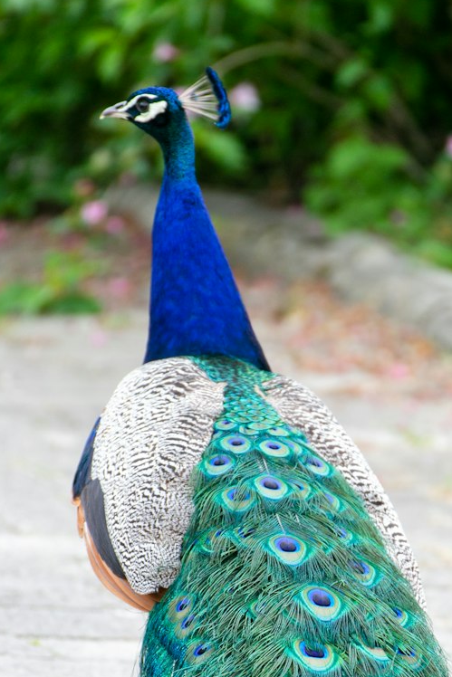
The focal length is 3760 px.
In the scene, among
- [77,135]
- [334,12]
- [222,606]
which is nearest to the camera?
[222,606]

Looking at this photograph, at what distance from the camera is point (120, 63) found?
63.2ft

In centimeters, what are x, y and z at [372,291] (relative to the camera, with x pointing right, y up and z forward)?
(70, 22, 1785)

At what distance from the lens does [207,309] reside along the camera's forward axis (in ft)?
24.6

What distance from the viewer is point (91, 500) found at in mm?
6688

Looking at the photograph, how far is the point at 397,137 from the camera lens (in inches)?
789

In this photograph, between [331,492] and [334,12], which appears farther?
[334,12]

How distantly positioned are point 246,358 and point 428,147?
1262 centimetres

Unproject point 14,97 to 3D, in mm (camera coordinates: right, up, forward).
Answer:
(-1243, 1415, 22135)

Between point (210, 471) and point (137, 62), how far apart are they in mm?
13662

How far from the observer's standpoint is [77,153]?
23.5 m

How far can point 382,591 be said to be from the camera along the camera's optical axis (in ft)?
19.0

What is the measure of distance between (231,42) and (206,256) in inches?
414

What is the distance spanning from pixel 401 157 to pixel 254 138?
324 cm

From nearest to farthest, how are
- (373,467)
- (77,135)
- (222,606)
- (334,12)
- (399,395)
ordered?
(222,606) → (373,467) → (399,395) → (334,12) → (77,135)

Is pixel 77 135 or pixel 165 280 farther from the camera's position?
pixel 77 135

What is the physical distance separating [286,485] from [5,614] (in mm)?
3145

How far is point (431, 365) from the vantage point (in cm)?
1608

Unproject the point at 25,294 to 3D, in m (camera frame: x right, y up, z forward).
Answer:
(-1.00, 0.22, 18.88)

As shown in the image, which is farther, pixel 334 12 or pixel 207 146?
pixel 334 12

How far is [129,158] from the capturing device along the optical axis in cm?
1866

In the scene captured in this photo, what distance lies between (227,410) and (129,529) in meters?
0.47

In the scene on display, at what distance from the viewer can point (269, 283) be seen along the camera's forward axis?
63.0 ft
